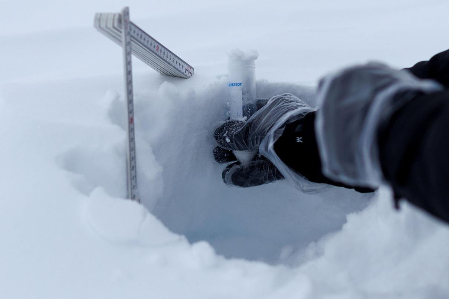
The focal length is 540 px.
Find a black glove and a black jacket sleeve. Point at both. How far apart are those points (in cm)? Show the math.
Black glove: pixel (256, 141), depth: about 61.3 cm
Black jacket sleeve: pixel (305, 151), depth: about 56.3 cm
Offset across the image: about 4.9 cm
Depth offset = 61.3 - 56.3 = 5.0 cm
Distance = sqrt(offset across the image^2 + depth offset^2) = sqrt(4.9^2 + 5.0^2) = 7.0 cm
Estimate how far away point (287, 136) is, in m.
0.581
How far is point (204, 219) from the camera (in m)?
0.657
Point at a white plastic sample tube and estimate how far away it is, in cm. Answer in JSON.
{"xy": [242, 91], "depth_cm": 63.6}
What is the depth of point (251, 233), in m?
0.667
